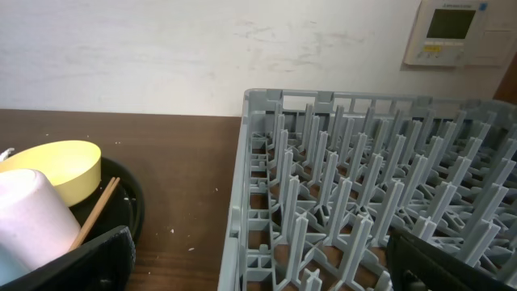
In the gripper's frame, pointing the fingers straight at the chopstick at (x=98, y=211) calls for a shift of 19.6 centimeters to the left and 13.7 centimeters down.
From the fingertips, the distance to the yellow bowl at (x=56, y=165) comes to 41.2 centimeters.
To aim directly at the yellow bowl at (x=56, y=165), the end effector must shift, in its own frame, down.
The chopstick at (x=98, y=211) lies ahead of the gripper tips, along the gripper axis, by 18.4 centimeters.
